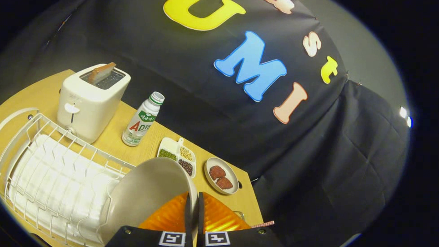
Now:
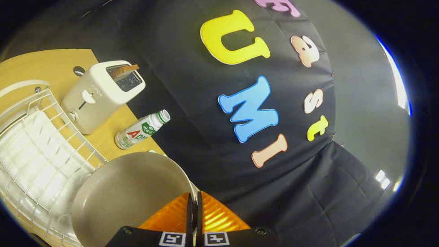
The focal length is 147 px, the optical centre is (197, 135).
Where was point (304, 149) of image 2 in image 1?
[325, 93]
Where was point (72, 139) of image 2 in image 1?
[84, 151]
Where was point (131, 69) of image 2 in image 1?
[106, 67]
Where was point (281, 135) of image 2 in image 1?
[295, 84]
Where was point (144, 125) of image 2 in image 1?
[140, 114]
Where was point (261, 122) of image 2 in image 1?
[269, 75]
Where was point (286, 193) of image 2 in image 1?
[323, 146]
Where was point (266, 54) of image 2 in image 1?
[242, 11]
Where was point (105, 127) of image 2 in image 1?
[109, 130]
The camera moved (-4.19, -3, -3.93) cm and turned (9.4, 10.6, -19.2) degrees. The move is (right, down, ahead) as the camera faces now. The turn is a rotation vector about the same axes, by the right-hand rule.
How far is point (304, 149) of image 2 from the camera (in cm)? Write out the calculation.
Same point in image 1: (325, 93)
Lens distortion: too large to triangulate
Depth ≈ 97.7 cm
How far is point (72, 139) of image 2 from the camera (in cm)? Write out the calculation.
Same point in image 1: (84, 151)
Lens distortion: too large to triangulate
Depth ≈ 25.7 cm
